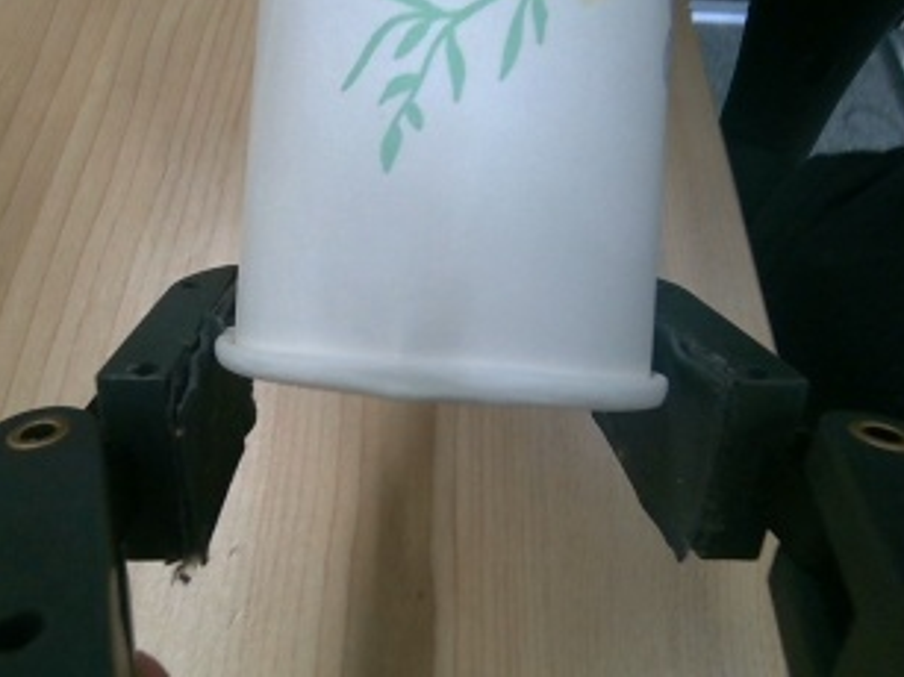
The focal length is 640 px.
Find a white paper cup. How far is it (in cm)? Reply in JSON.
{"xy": [454, 198], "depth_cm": 7.0}
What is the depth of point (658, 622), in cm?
13.8
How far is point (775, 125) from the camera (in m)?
0.399
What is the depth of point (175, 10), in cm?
23.6
